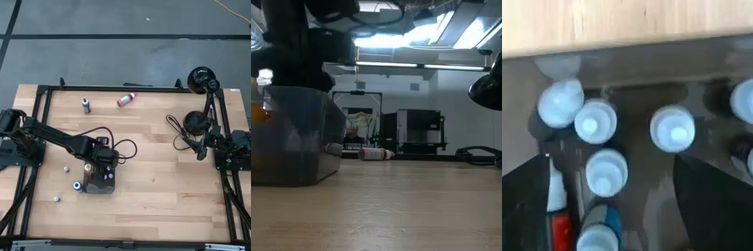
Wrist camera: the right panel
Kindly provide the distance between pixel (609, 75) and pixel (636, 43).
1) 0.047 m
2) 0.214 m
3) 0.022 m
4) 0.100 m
3
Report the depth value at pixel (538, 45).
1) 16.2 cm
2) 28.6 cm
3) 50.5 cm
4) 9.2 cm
1
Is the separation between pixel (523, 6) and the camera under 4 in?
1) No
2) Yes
1
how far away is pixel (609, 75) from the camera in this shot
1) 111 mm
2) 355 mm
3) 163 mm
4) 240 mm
3
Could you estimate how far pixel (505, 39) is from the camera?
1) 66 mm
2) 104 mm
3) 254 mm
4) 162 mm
4
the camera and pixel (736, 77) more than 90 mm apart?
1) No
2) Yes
2
